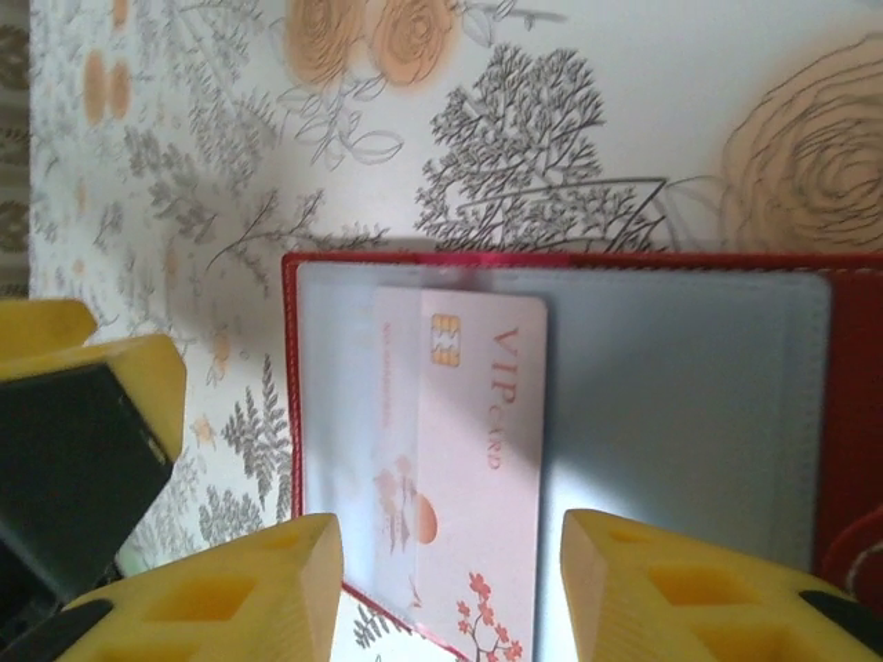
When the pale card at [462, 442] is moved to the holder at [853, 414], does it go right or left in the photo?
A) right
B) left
A
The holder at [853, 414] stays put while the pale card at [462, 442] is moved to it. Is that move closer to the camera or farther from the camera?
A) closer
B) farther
A
